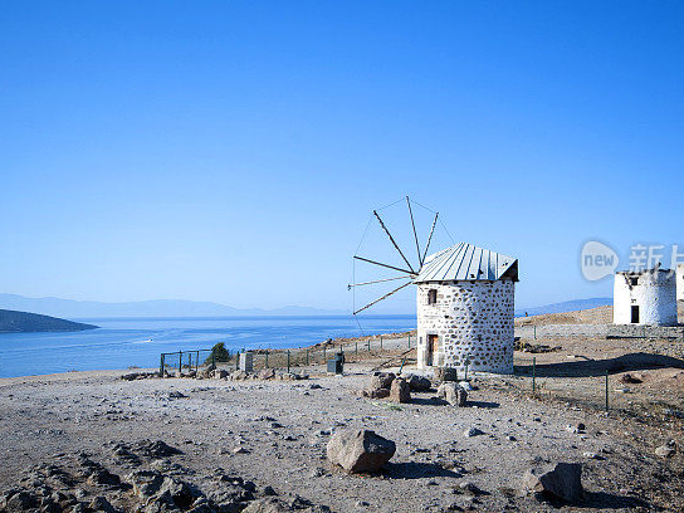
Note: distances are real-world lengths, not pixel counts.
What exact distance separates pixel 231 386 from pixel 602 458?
46.8 feet

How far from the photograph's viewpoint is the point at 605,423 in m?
15.6

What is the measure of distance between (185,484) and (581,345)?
3242cm

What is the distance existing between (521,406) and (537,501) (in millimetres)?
8555

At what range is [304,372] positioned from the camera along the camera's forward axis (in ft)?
93.1

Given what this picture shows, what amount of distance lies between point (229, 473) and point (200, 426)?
13.5ft

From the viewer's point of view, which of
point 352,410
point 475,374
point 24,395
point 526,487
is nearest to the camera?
point 526,487

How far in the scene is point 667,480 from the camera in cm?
1130

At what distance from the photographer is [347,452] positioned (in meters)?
10.7

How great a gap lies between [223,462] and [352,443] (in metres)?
2.66

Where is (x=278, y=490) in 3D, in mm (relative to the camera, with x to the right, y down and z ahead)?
(-1086, 4052, 9544)

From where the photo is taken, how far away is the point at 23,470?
999 centimetres

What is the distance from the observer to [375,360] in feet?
110

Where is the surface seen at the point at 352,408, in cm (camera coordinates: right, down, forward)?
(34, 467, 1695)

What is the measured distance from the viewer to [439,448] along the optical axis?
12426mm

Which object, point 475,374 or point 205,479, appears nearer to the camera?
point 205,479

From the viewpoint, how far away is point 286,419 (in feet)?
49.9

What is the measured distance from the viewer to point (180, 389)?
71.0 ft

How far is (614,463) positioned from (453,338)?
13641mm

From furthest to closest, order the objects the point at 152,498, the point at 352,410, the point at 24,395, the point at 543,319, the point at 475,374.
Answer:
the point at 543,319 > the point at 475,374 > the point at 24,395 > the point at 352,410 > the point at 152,498

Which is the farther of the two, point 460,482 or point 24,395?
point 24,395

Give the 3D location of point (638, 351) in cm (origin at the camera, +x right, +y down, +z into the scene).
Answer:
(1711, 552, 3148)

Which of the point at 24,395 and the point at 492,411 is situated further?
the point at 24,395
